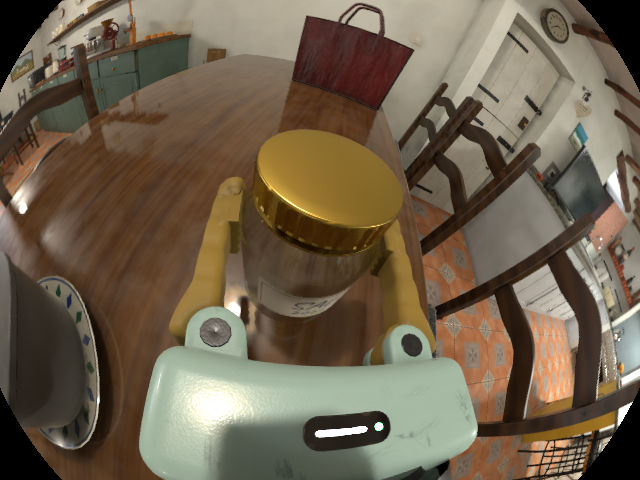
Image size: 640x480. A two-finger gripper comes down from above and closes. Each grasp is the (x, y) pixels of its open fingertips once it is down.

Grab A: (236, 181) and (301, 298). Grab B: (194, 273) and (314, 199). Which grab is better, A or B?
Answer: A

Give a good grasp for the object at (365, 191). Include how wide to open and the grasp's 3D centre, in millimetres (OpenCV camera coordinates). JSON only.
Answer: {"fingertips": [[241, 184], [392, 242]], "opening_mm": 89, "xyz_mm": [-1, -15, 111]}

